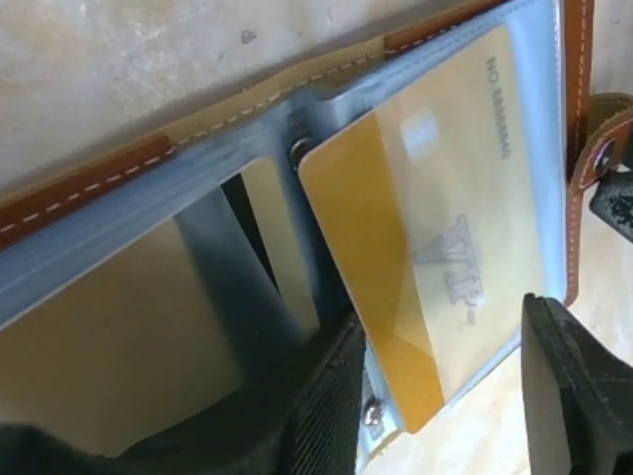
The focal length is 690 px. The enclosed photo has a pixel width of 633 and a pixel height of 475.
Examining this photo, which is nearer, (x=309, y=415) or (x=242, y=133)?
(x=309, y=415)

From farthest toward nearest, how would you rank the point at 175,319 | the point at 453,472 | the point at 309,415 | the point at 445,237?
the point at 453,472
the point at 445,237
the point at 175,319
the point at 309,415

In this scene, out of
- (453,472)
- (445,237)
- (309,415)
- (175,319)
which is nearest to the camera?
(309,415)

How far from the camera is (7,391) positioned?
0.101 m

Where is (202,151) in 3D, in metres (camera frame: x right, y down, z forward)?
(-0.017, -0.013, 0.112)

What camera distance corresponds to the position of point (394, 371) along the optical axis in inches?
6.08

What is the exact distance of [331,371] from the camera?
0.351 feet

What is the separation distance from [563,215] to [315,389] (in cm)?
10.5

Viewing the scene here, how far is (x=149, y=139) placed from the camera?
111 millimetres

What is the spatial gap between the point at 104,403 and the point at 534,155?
0.341 feet

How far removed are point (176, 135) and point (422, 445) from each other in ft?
0.406

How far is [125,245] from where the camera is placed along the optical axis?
105 mm

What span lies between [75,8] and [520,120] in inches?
3.59

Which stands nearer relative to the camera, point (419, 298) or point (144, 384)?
point (144, 384)

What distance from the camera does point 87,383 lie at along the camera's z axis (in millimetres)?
109

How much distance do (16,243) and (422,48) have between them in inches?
2.94

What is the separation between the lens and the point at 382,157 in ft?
0.422

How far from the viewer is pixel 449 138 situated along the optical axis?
5.41 inches

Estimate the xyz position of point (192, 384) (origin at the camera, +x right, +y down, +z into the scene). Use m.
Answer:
(-0.020, 0.024, 0.121)

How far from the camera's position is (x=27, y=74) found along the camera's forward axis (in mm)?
100

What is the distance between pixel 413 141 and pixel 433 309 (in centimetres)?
4.2

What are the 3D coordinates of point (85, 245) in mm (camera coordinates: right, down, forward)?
(-31, 1, 102)

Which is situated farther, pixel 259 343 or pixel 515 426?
pixel 515 426
